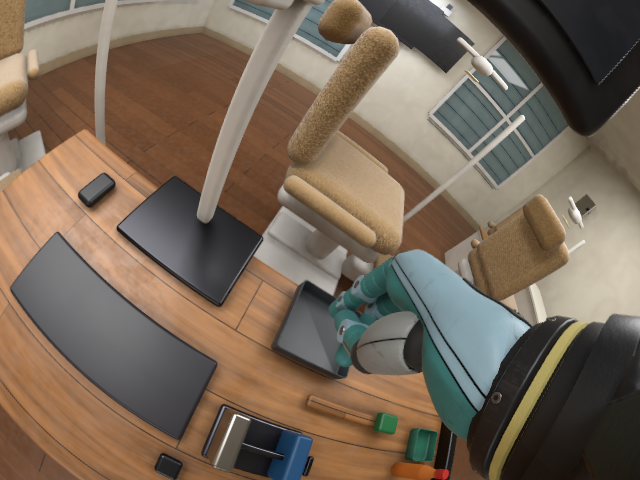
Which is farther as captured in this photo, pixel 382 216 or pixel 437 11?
pixel 437 11

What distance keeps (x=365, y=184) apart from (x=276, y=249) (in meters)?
0.757

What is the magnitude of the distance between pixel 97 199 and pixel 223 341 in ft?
1.432

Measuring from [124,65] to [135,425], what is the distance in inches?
139.30

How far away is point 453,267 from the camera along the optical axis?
9.052 feet

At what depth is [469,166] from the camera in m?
1.855

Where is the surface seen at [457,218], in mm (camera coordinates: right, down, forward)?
(2569, -402, 4183)

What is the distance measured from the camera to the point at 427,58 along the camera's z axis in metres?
2.850

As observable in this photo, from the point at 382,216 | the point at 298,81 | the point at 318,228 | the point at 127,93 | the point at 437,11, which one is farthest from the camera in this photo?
the point at 298,81

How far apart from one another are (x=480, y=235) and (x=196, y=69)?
164.39 inches

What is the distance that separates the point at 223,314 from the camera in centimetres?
47.9

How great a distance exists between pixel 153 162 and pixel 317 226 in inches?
53.52

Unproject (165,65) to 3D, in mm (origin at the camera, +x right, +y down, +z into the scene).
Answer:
(-1959, -2213, 2198)

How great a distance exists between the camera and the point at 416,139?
12.555 ft

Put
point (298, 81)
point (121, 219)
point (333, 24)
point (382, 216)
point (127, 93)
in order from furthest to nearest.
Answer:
point (298, 81) > point (127, 93) > point (382, 216) > point (333, 24) > point (121, 219)

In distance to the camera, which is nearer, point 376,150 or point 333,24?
point 333,24

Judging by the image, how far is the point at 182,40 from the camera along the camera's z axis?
2760 millimetres

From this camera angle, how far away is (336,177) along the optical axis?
1.172m

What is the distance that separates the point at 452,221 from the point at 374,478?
4241mm

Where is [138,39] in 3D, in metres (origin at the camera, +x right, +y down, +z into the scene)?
(-2.706, -2.989, 2.151)

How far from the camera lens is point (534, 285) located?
2297mm

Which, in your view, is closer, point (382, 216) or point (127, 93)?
point (382, 216)

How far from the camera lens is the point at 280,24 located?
22.6cm
